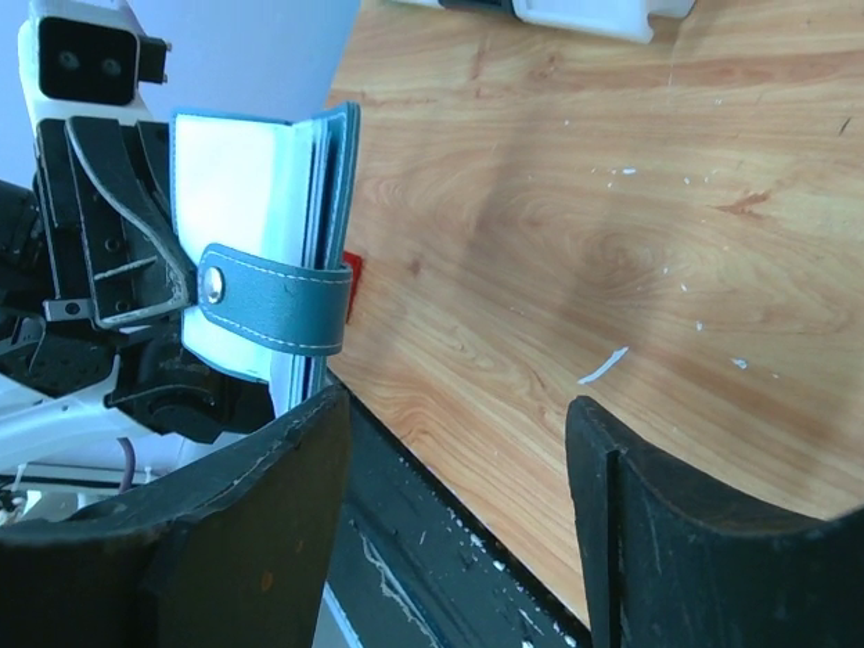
- By how much should the gripper move forward to bring its tips level with the small stitched strap at <280, 308>?
- 2.5 in
